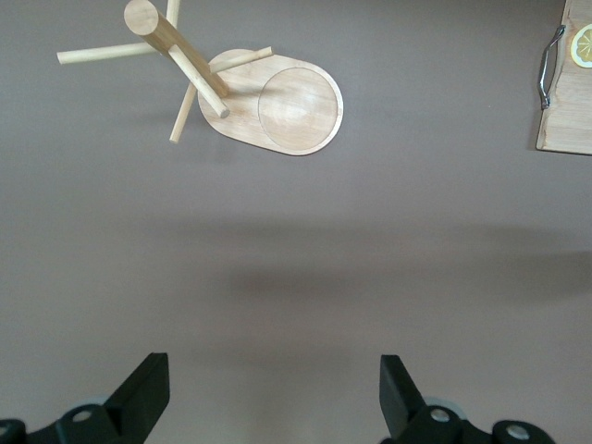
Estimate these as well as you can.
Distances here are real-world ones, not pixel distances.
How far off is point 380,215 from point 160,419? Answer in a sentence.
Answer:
I get 53.1 centimeters.
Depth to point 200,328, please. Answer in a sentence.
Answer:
Point 200,328 sits about 60.6 centimeters away.
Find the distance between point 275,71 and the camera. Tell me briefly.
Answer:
Approximately 51.8 centimeters.
